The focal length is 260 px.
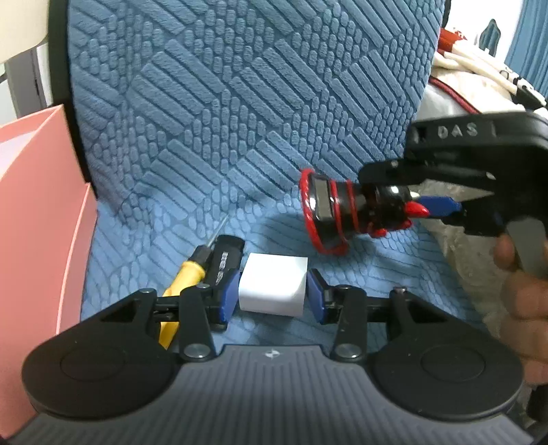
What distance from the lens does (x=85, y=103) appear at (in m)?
0.16

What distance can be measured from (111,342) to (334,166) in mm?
261

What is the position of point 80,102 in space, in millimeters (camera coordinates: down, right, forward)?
(-95, -162, 155)

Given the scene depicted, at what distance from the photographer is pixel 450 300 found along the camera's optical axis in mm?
205

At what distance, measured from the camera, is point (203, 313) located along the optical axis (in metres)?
0.08

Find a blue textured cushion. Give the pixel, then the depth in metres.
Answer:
[239,102], 0.205 metres

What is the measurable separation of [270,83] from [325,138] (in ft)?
0.26

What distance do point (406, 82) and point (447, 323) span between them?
0.25 meters

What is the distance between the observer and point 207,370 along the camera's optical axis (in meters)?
0.05

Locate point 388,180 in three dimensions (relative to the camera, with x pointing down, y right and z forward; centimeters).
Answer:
(-2.3, 7.6, 15.6)

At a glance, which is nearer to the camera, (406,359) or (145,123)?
(406,359)

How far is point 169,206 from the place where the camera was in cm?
22.7

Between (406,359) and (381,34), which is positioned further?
(381,34)

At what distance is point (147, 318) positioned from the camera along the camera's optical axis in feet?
0.24

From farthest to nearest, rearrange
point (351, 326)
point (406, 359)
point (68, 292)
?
point (68, 292)
point (351, 326)
point (406, 359)

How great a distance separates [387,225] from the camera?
18.5 centimetres

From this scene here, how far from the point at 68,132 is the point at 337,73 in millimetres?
247

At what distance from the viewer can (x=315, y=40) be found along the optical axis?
182mm
